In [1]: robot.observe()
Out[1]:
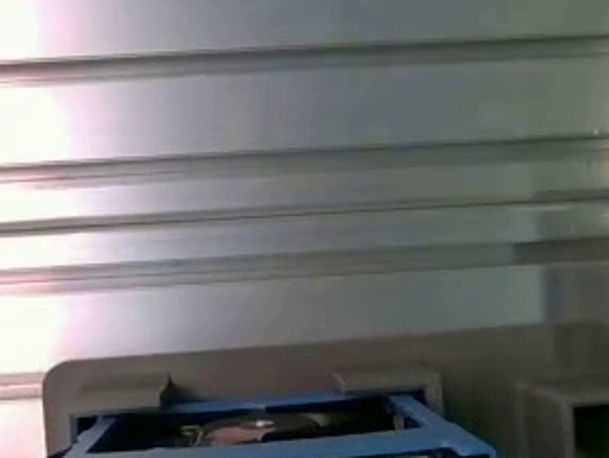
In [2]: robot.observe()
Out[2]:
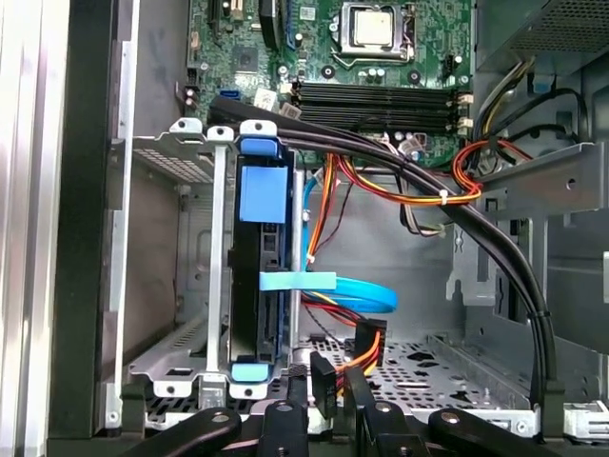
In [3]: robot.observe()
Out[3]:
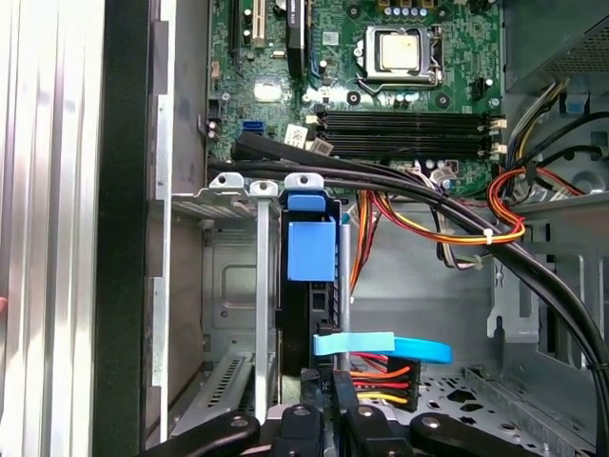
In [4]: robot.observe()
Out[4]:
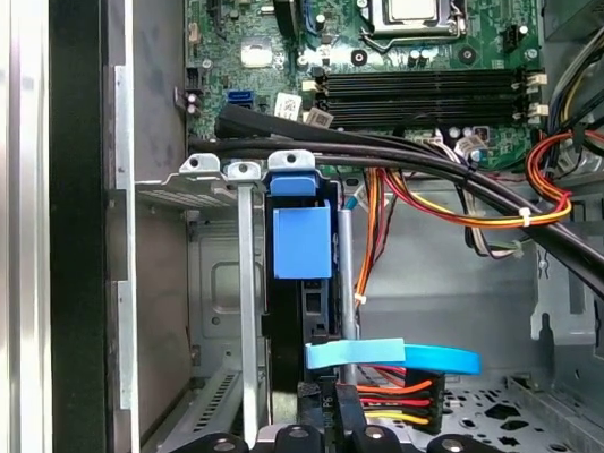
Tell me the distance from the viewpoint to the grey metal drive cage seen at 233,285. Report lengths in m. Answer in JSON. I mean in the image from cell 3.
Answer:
{"result_m": 0.314}
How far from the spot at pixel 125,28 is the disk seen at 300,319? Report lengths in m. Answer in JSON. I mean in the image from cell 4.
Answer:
{"result_m": 0.123}
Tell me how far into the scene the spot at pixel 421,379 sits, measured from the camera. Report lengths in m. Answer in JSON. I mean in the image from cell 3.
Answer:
{"result_m": 0.308}
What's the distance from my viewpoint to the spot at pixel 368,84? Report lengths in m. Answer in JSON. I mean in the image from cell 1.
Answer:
{"result_m": 0.329}
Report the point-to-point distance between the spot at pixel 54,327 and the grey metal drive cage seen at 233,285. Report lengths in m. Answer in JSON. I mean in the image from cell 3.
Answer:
{"result_m": 0.157}
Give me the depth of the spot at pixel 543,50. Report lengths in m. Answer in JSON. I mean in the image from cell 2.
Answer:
{"result_m": 0.298}
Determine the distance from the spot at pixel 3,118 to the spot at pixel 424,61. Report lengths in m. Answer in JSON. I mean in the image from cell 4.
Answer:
{"result_m": 0.308}
